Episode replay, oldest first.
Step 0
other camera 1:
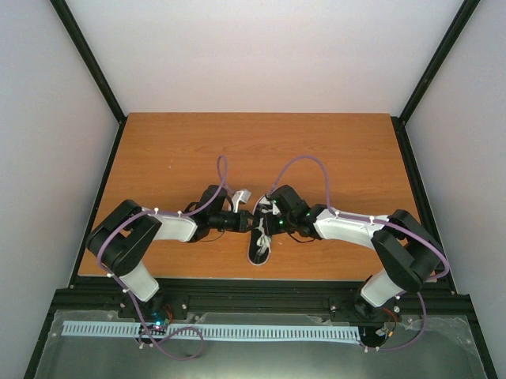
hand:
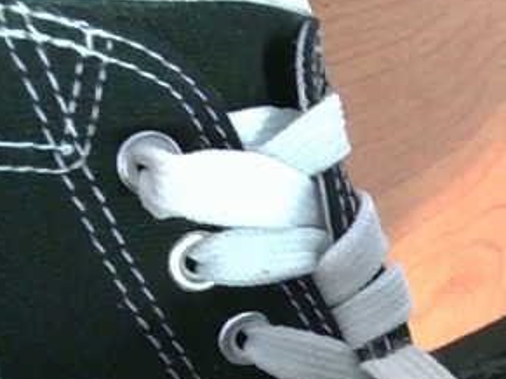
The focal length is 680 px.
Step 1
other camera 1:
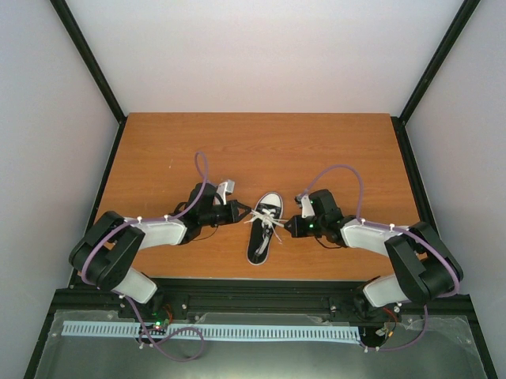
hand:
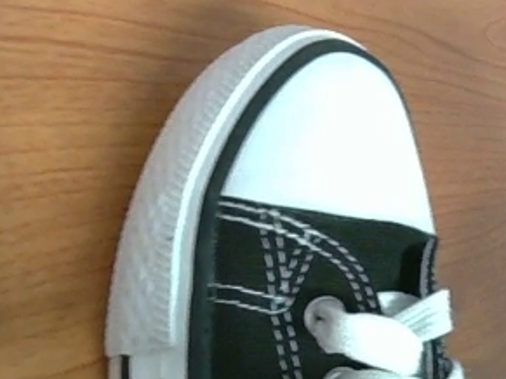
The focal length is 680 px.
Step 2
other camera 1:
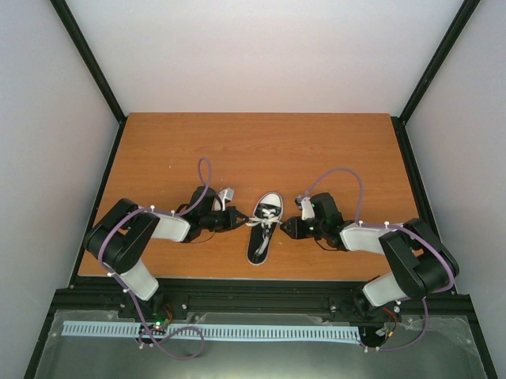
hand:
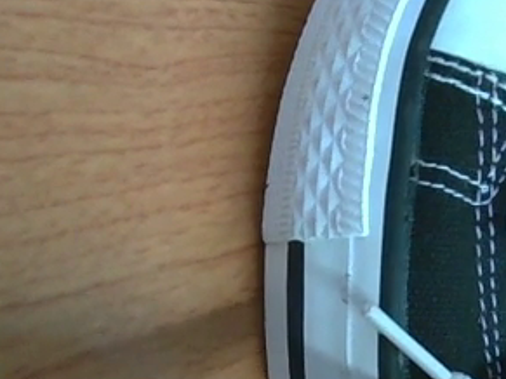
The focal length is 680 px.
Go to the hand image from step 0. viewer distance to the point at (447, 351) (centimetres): 10
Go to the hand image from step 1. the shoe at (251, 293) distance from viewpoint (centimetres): 14
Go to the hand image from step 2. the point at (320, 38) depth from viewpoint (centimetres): 12
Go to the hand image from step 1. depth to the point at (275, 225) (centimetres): 15
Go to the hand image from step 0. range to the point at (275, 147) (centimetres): 11
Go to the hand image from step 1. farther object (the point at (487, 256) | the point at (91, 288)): point at (487, 256)
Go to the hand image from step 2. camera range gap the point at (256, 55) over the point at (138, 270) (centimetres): 2
